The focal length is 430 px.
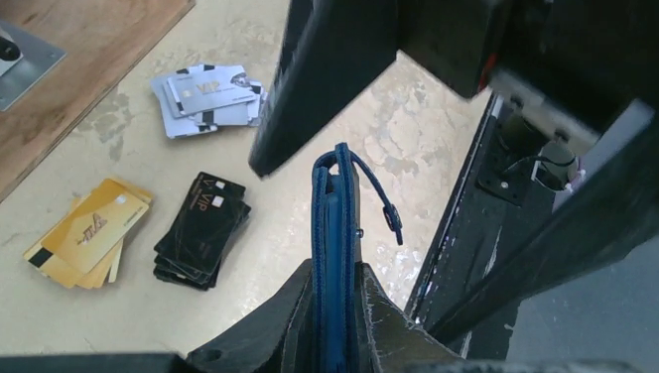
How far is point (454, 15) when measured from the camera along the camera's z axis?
0.448 ft

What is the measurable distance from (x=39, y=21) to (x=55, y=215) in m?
0.257

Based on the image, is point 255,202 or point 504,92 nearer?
point 504,92

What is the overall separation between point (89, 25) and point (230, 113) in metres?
0.219

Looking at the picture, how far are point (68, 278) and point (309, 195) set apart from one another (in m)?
0.254

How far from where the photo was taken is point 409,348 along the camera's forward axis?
0.074m

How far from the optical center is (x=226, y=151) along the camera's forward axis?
0.522 m

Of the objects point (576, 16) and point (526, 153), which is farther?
point (526, 153)

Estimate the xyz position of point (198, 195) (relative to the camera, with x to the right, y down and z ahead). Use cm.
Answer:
(-13.7, 1.0, 46.2)

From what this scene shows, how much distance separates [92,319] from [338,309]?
0.395 m

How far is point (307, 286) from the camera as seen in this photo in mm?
113

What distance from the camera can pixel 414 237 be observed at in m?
0.515

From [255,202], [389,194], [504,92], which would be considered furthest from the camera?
[389,194]

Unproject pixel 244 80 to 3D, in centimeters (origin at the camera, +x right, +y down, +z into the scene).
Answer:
(-10.3, -13.0, 53.8)

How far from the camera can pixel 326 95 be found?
0.154 metres

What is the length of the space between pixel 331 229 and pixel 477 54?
0.078 meters

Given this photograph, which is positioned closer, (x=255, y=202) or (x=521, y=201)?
(x=255, y=202)

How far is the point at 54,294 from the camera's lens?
0.423m

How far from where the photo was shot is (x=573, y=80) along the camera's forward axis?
0.136 metres

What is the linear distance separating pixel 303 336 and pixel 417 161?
0.499 meters

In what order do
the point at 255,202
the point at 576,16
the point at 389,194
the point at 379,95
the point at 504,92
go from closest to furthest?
the point at 576,16
the point at 504,92
the point at 255,202
the point at 389,194
the point at 379,95

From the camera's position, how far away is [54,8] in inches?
21.98

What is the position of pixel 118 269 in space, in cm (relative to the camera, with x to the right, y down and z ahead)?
(-21.2, 8.4, 44.3)
